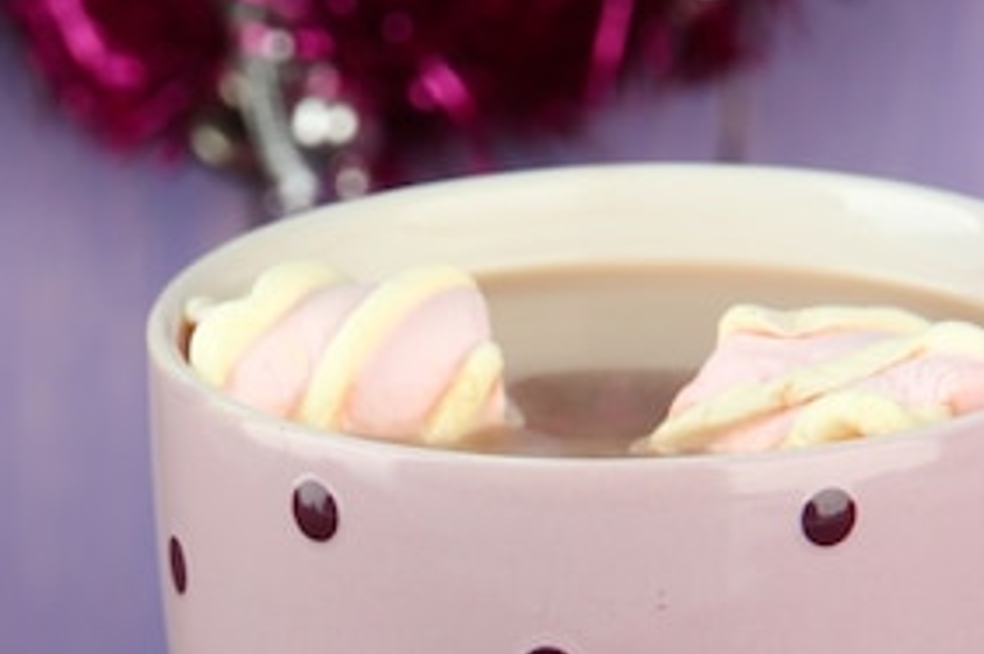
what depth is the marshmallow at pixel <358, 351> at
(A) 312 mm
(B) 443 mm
(B) 443 mm
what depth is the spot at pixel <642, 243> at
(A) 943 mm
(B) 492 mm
(B) 492 mm
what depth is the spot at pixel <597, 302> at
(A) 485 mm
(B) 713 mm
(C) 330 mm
(A) 485 mm
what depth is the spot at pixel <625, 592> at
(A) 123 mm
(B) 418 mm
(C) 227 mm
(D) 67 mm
(B) 418 mm
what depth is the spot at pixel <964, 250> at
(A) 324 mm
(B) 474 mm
(B) 474 mm
